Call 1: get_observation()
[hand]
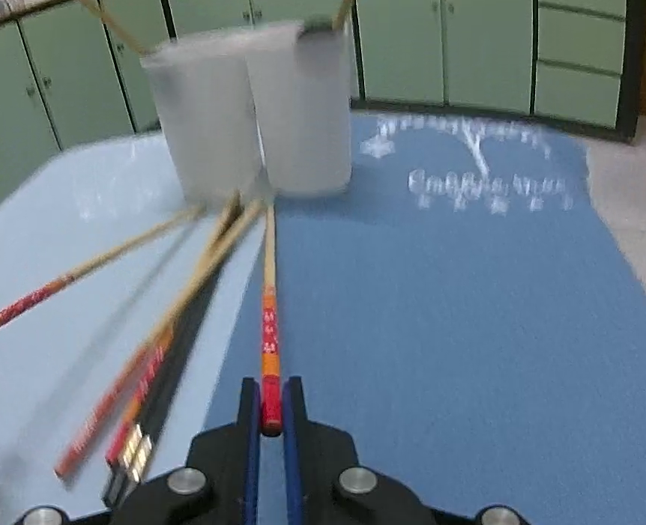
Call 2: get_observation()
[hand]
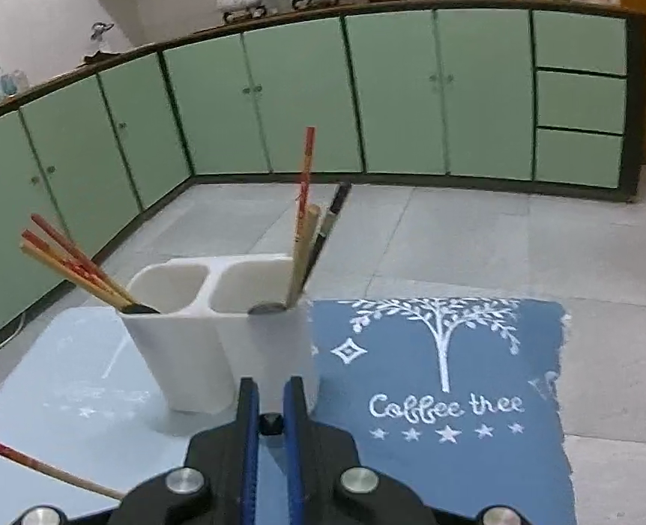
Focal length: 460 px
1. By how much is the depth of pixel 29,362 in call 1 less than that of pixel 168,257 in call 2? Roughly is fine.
149 cm.
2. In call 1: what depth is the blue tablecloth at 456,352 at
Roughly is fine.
22 cm.
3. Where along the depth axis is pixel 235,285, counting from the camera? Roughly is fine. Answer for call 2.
36 cm.
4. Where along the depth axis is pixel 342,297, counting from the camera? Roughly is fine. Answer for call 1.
26 cm.
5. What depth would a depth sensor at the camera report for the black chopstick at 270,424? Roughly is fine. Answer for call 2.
12 cm.
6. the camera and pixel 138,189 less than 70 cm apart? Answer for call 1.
Yes.
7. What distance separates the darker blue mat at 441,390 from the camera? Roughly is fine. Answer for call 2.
38 cm.
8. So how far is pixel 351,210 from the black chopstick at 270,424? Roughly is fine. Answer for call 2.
174 cm.
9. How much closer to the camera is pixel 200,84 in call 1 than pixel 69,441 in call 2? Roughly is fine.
7 cm.
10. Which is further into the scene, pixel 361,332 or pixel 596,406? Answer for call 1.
Pixel 361,332.
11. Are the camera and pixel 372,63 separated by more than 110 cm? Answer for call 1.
Yes.
